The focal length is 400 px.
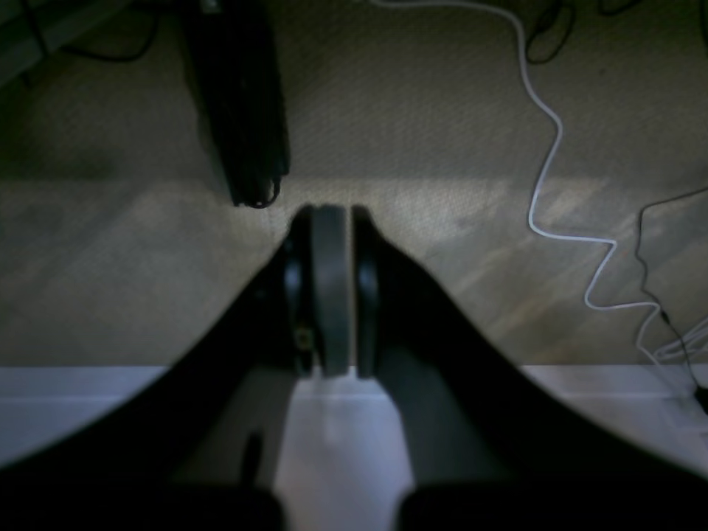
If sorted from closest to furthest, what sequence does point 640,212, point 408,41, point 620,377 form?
point 408,41
point 640,212
point 620,377

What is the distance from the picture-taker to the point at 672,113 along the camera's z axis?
613 mm

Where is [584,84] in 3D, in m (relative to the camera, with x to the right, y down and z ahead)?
(0.326, -0.256, 0.575)

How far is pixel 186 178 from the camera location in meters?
0.644

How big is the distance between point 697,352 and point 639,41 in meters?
0.881

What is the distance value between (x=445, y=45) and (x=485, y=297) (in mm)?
517

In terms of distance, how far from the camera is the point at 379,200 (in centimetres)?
69.3

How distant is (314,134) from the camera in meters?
0.608

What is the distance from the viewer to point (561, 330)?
96.1 cm

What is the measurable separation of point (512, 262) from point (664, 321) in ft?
1.502

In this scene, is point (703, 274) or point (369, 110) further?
point (703, 274)

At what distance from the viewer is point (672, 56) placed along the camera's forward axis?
556mm

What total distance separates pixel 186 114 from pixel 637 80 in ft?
2.116

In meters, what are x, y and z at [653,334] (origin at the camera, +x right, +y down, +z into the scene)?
(0.721, 0.167, 0.983)

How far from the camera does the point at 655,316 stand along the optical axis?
93.9cm

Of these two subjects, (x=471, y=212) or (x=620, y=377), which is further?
(x=620, y=377)

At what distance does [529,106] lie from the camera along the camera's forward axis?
0.596m
